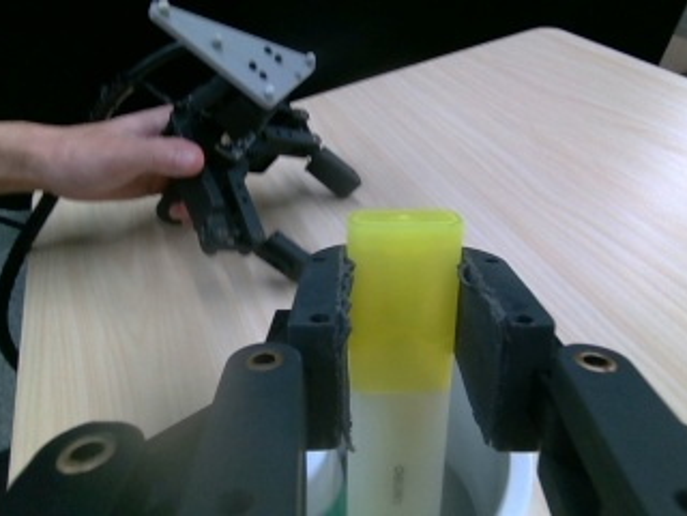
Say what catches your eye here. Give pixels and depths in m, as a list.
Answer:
- highlighter (404, 312): 0.099 m

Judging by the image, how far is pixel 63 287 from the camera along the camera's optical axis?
33.4 centimetres

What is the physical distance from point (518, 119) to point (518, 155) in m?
0.060

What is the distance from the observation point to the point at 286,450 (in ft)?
0.174

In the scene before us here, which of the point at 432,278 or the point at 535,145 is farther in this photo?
the point at 535,145

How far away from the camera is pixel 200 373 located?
0.877ft

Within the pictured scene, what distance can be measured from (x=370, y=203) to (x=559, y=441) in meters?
0.302

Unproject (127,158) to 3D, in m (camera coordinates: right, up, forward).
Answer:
(-0.124, 0.057, 0.272)

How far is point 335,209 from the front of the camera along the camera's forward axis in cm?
36.1

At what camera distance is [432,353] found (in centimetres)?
10.3

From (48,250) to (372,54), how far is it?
66.1 cm

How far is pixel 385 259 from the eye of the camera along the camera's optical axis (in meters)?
0.097

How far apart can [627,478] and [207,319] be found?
27.4cm

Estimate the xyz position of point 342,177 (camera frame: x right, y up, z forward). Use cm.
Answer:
(0.0, 6.1, 35.3)

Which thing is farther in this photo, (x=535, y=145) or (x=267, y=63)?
(x=535, y=145)

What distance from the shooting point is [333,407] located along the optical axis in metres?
0.077

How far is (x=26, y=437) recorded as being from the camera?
25.2 centimetres

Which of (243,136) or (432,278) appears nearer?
(432,278)
